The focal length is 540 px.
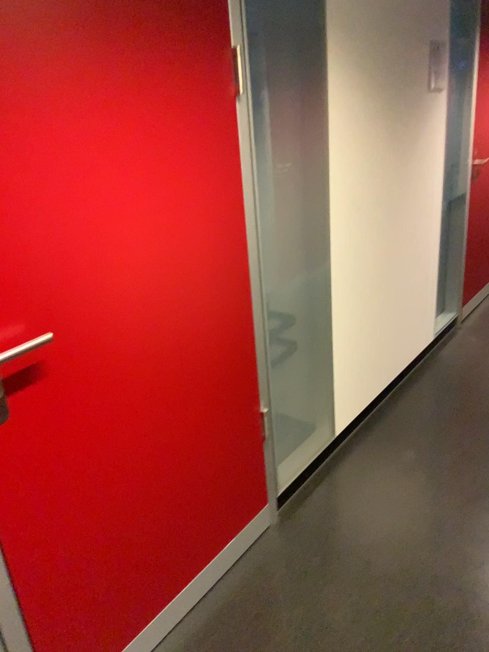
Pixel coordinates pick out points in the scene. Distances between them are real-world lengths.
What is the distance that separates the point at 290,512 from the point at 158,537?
2.35ft

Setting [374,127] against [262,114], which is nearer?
[262,114]

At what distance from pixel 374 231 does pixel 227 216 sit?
107 cm

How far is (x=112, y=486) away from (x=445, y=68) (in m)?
2.68

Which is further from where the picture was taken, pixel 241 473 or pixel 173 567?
pixel 241 473

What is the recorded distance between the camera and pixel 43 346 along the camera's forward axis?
116 cm

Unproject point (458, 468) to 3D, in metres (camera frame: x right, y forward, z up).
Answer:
(0.91, 2.29, -0.64)

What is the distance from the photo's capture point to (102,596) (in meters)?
1.42

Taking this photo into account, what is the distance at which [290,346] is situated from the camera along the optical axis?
6.68 feet

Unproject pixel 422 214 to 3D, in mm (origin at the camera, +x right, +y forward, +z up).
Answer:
(952, 2867, 556)

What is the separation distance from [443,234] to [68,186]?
2.80 metres

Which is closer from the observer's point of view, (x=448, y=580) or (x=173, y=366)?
(x=173, y=366)

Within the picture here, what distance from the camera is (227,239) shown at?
1.62 meters

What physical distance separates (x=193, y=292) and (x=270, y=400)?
62 cm

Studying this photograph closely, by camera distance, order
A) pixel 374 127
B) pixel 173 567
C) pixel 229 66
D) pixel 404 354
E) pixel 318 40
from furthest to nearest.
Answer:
pixel 404 354, pixel 374 127, pixel 318 40, pixel 173 567, pixel 229 66

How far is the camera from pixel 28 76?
1.04 metres

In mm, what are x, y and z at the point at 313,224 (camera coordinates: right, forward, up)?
(265, 2051, 359)

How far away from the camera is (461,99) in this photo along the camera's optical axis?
3227 millimetres

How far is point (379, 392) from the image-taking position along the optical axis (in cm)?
283

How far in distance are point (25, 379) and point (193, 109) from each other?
2.63 ft

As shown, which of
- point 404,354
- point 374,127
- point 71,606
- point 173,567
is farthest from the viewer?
point 404,354

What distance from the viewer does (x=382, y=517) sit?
2.05 metres

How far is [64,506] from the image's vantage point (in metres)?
1.27
